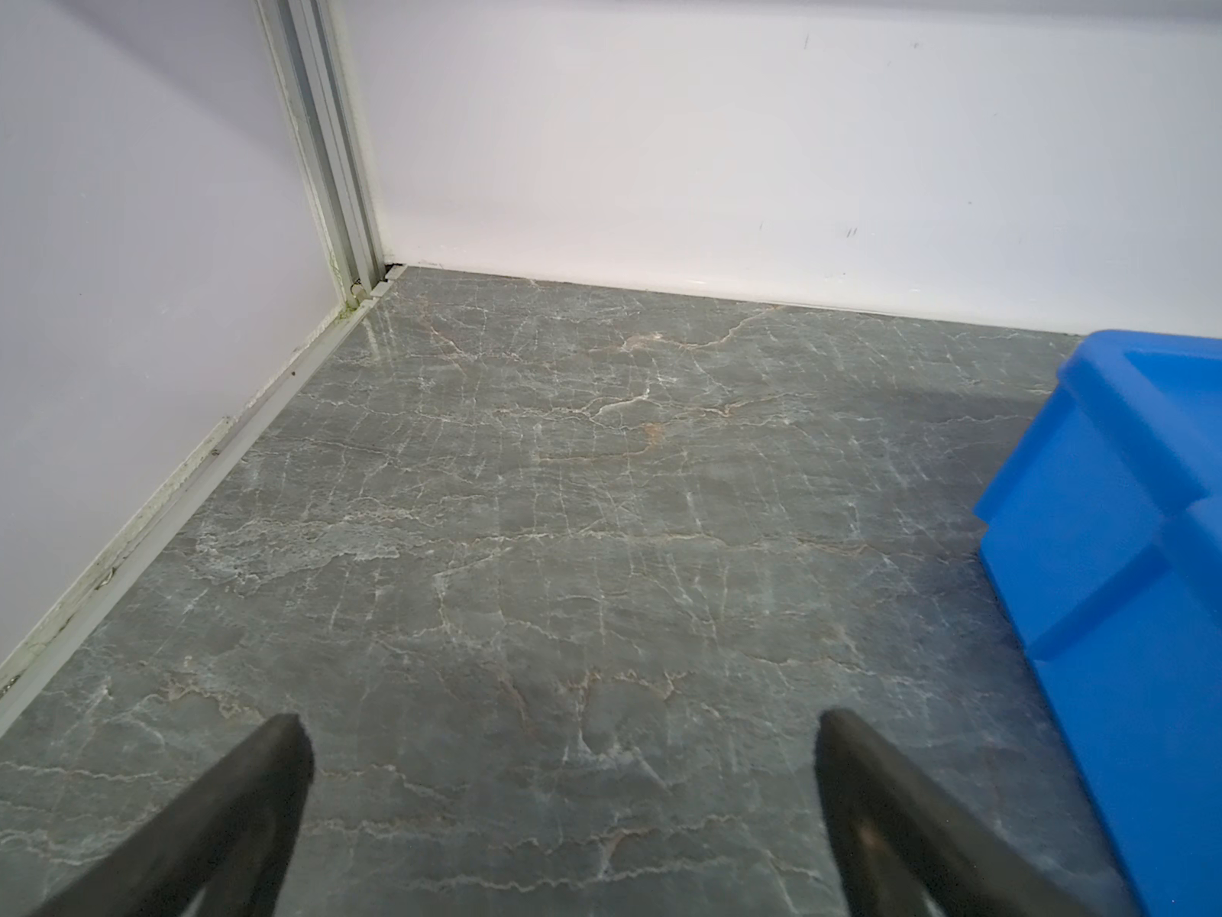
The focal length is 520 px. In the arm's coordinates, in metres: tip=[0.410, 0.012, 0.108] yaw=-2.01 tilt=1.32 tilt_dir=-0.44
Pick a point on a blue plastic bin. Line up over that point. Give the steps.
Blue plastic bin: at (1124, 507)
Where the gripper would land: (548, 884)
Error right in the picture ≈ 0.175 m
Error up in the picture ≈ 0.068 m
Picture right, in the arm's axes = (cos(yaw), sin(yaw)) = (cos(-2.01), sin(-2.01)) = (-0.425, -0.905)
Picture up, in the arm's axes = (-sin(yaw), cos(yaw)) = (0.905, -0.425)
Move = error right × picture right + error up × picture up = 0.175 × (-0.425, -0.905) + 0.068 × (0.905, -0.425) = (-0.013, -0.187) m
New position = tip + move = (0.410, 0.012) + (-0.013, -0.187) = (0.397, -0.175) m
Distance to move = √((-0.013)² + (-0.187)²) = 0.187 m
Lined up before the move (within 0.02 m)? 0.187 ≥ 0.02, so no
